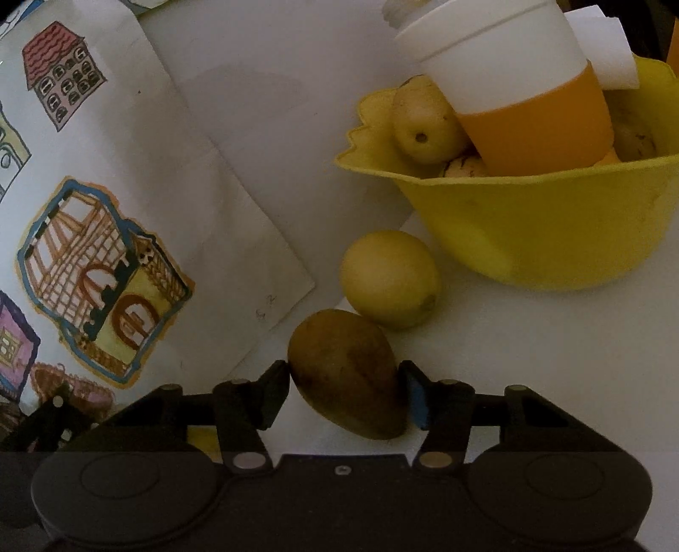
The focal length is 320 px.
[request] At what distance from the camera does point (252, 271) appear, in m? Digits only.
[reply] 0.210
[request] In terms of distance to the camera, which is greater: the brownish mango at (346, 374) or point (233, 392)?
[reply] brownish mango at (346, 374)
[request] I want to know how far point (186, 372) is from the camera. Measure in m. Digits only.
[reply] 0.189
